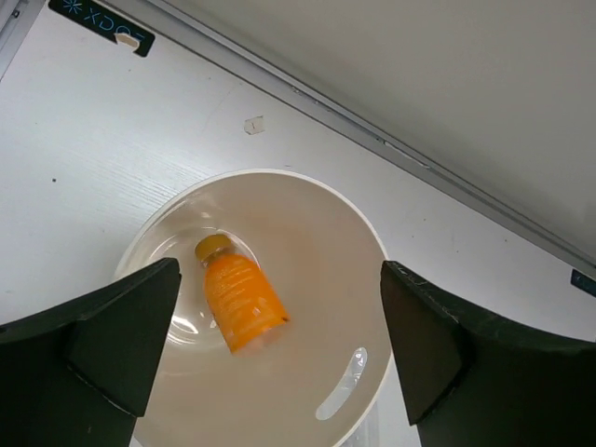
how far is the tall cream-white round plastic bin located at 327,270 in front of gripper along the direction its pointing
0.087 m
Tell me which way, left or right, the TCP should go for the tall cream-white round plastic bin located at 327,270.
Right
